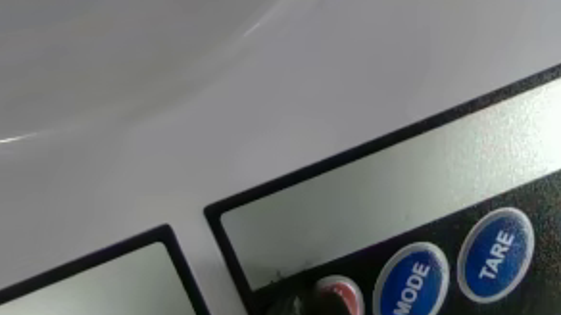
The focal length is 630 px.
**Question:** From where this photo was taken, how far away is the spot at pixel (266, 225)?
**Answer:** About 9.8 centimeters.

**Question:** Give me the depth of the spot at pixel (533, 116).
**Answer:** About 9.4 centimeters.

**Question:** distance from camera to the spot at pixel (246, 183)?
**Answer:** About 9.7 centimeters.

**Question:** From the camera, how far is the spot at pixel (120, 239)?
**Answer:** About 9.8 centimeters.

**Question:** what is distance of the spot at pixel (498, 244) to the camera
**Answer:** About 9.8 centimeters.

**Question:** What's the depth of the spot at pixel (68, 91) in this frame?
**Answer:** About 8.4 centimeters.

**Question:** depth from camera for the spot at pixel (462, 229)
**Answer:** About 9.7 centimeters.

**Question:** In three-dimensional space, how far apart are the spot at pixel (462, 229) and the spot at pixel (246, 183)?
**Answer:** About 3.4 centimeters.

